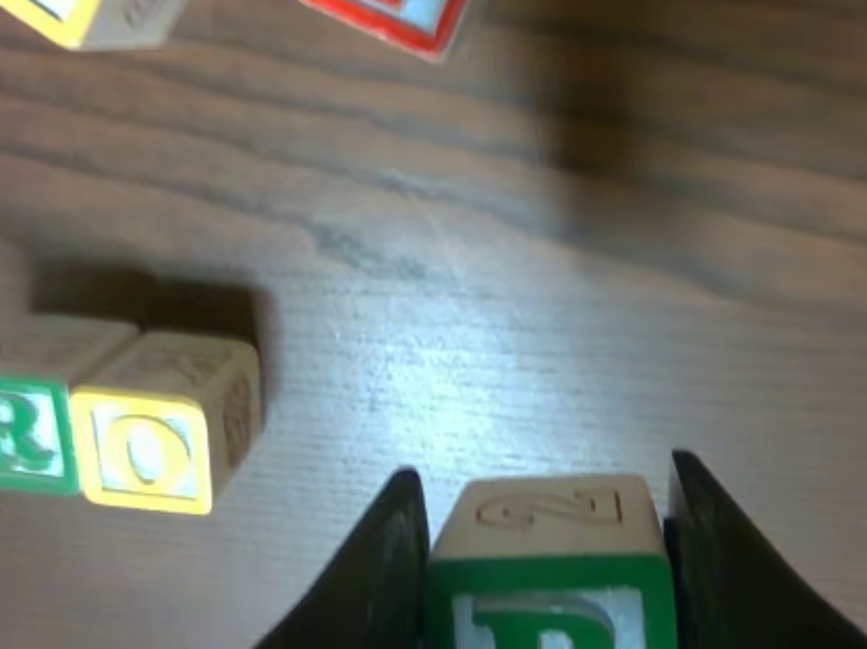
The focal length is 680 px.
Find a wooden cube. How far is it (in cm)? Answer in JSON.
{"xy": [1, 386], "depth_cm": 14.4}
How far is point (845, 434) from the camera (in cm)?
17.6
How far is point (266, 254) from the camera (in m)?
0.163
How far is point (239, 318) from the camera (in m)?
0.169
